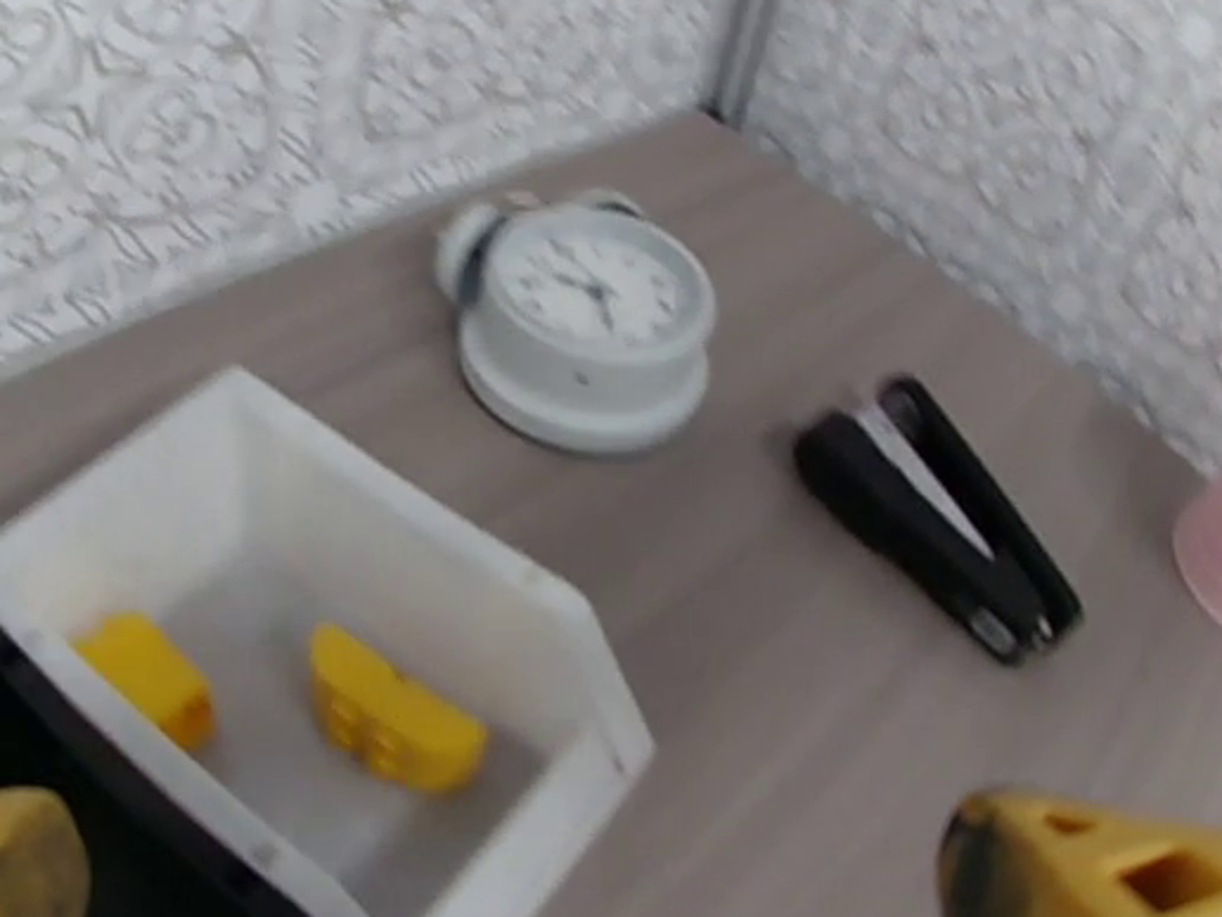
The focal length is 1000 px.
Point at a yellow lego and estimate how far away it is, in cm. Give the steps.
Location: (382, 716)
Edges: (313, 671), (471, 776)
Size in the image = √((471 - 313)² + (776 - 671)²) = 190 px
Actual size ≈ 6.0 cm
Distance from the camera = focal length × actual size / size in the image = 1000 × 6.0 / 190 = 31.6 cm
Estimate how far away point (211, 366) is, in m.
0.438
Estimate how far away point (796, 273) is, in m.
0.556
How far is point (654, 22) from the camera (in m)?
0.642
